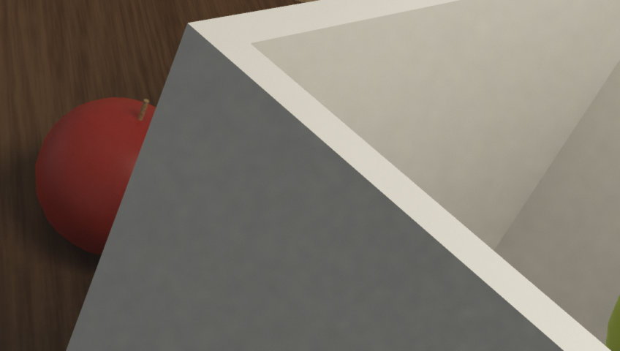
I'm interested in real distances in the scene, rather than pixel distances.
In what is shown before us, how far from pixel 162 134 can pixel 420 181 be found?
0.514ft

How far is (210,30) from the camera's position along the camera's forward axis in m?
0.224

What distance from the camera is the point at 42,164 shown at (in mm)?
456

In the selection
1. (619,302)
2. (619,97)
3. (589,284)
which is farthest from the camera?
(589,284)

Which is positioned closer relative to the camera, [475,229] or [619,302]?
[619,302]

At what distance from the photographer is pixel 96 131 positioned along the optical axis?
44.9cm

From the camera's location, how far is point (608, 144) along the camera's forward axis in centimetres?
47.8

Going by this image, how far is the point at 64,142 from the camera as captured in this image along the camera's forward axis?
0.450 m

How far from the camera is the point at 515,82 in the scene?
37.8 centimetres

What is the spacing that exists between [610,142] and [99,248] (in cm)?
23.9

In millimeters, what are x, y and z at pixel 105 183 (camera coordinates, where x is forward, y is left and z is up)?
(442, 88, -3)

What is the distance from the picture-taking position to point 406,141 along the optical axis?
1.101 ft

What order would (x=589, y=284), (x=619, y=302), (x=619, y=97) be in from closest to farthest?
(x=619, y=302), (x=619, y=97), (x=589, y=284)

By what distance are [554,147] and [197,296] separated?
28.3 cm

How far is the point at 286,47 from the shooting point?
239 mm

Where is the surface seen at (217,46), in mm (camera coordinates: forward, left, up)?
(219, 20, 27)

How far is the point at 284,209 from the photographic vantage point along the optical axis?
217 mm

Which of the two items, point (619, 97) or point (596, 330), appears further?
point (596, 330)

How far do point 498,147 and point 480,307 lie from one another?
231 millimetres

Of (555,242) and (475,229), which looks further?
(555,242)

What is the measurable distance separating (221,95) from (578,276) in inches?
12.89

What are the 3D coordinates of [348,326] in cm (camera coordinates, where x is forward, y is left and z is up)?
(21.4, -0.8, -3.1)

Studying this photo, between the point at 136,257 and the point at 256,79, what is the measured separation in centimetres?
6.3
